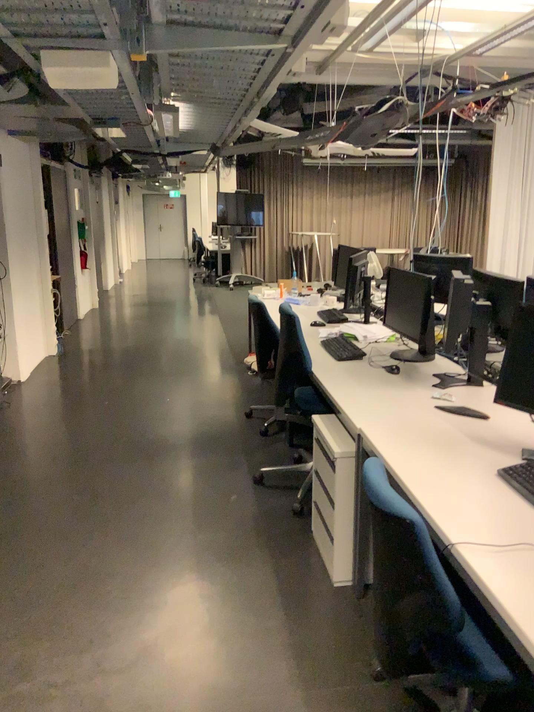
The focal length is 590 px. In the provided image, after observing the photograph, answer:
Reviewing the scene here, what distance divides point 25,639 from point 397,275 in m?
2.44

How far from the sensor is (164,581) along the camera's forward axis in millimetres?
2502

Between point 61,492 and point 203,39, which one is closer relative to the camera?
point 203,39

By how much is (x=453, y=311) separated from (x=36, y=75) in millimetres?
2096

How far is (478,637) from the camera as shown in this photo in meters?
1.44

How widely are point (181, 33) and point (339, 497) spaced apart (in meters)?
1.84

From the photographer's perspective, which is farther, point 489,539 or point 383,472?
point 383,472

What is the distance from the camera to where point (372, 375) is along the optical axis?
2945mm

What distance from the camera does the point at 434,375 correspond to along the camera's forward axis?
293cm

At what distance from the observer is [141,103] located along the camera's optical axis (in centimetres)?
346

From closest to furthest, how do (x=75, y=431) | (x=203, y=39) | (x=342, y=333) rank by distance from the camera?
(x=203, y=39), (x=342, y=333), (x=75, y=431)

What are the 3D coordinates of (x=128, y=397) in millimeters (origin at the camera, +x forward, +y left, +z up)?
(4938, 1152, -414)

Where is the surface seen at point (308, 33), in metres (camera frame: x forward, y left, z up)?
(2.03, -0.15, 1.08)

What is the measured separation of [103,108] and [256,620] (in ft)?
9.07

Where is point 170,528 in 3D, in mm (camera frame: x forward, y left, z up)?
(2910, 474, -888)

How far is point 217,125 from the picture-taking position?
388 cm

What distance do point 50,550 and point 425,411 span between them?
1.80 metres

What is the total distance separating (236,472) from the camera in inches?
139

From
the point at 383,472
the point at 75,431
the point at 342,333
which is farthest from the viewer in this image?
the point at 75,431

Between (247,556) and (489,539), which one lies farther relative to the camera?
(247,556)

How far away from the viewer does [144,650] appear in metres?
2.11

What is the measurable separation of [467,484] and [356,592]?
3.02 feet

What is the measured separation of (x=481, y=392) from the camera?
8.72ft
